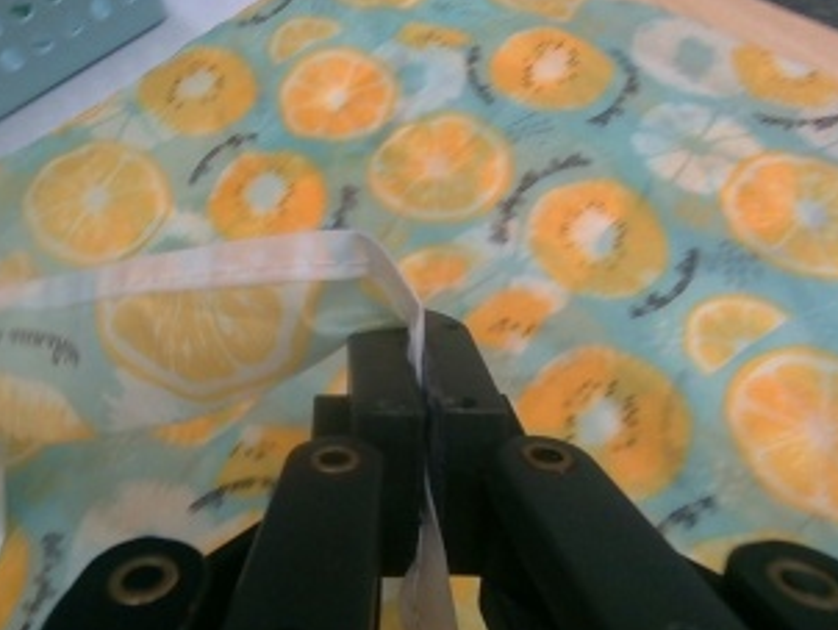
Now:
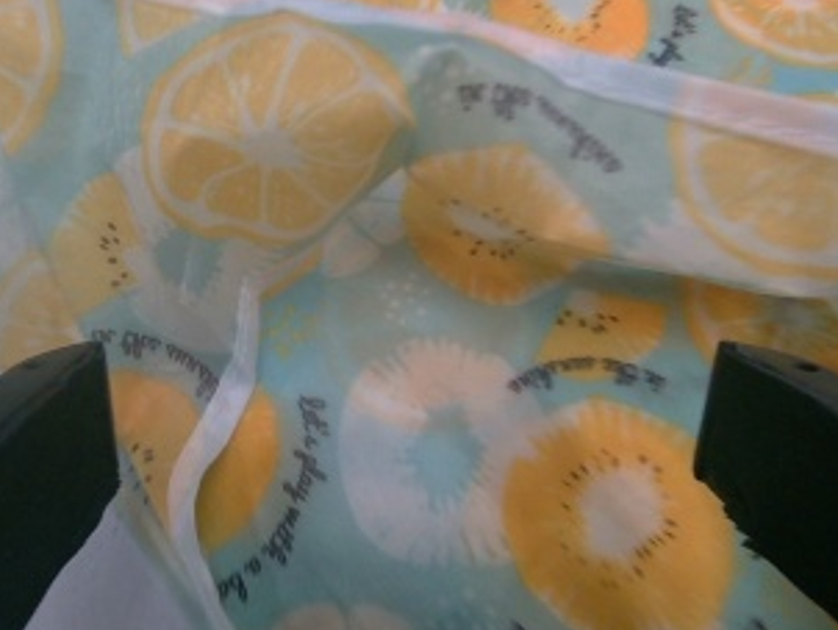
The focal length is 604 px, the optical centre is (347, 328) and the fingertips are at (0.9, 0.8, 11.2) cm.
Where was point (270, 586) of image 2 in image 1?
out of view
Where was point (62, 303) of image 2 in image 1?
out of view
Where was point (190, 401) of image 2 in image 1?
out of view
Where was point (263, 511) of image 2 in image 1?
[6, 628]
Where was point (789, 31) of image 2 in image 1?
[425, 196]
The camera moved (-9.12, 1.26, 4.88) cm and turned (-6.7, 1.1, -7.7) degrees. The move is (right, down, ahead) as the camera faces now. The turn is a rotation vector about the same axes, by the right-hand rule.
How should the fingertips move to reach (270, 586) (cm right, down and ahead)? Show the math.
Same point in image 1: out of view, so can't triangulate
Depth by eye ~ 12.0 cm
Right of the camera = (x - centre x) * depth / focal length = (270 - 347) * 12.0 / 604 = -1.5 cm
Down from the camera = (y - centre y) * depth / focal length = (586 - 328) * 12.0 / 604 = 5.1 cm
Offset = (right, down, depth) - fingertips = (-1.5, 5.1, 12.0) - (0.9, 0.8, 11.2) = (-2.4, 4.3, 0.8) cm
Between the fingers? no
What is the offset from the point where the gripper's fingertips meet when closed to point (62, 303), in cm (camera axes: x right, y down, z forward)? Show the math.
Same point in image 1: out of view, so can't triangulate
Depth by eye ~ 14.3 cm
Right of the camera = (x - centre x) * depth / focal length = (62 - 347) * 14.3 / 604 = -6.7 cm
Down from the camera = (y - centre y) * depth / focal length = (303 - 328) * 14.3 / 604 = -0.6 cm
Offset = (right, down, depth) - fingertips = (-6.7, -0.6, 14.3) - (0.9, 0.8, 11.2) = (-7.6, -1.4, 3.1) cm
Between the fingers? no
